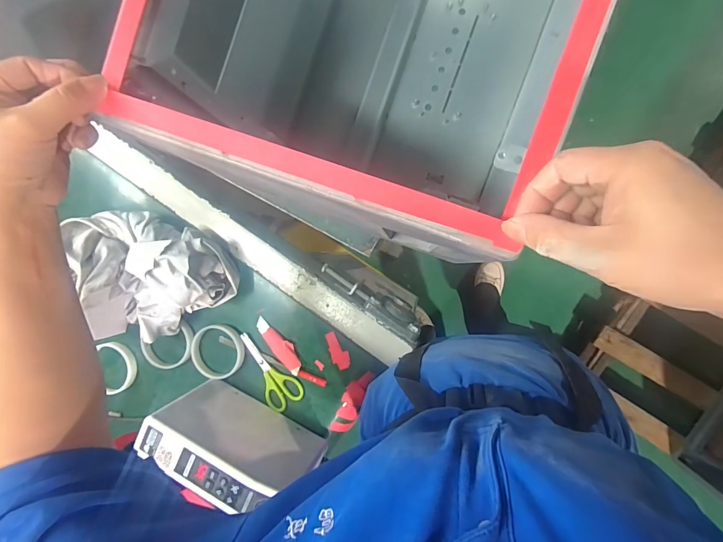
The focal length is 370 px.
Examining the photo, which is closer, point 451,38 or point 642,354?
point 451,38

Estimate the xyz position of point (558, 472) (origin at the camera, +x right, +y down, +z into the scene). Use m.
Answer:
(0.109, 0.112, 0.206)

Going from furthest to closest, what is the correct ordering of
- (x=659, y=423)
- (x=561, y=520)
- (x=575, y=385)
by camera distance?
(x=659, y=423) → (x=575, y=385) → (x=561, y=520)

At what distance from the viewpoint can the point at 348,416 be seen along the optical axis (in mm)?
563

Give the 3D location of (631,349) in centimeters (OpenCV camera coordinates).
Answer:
(80.5, 23.4, 110.8)

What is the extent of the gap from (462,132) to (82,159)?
615 millimetres

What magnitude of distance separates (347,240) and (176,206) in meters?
0.282

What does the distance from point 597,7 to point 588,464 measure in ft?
0.862

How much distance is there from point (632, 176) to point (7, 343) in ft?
1.204

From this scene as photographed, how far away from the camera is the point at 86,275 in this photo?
48.9cm

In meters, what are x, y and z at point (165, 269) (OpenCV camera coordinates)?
(-0.266, -0.002, 0.503)

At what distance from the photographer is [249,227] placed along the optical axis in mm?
575

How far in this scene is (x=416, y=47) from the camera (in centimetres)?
52.9

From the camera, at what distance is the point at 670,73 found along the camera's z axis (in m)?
1.088

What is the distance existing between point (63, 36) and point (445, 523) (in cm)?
47.4

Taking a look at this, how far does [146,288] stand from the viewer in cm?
52.0

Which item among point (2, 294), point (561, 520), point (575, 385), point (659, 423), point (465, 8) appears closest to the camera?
point (561, 520)

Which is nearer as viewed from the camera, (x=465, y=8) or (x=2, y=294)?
(x=2, y=294)

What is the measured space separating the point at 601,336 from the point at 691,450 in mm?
413

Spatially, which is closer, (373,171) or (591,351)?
(373,171)

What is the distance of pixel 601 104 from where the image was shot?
1.187 meters

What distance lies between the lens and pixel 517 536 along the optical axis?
0.192 meters

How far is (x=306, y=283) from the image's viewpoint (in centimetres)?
55.3
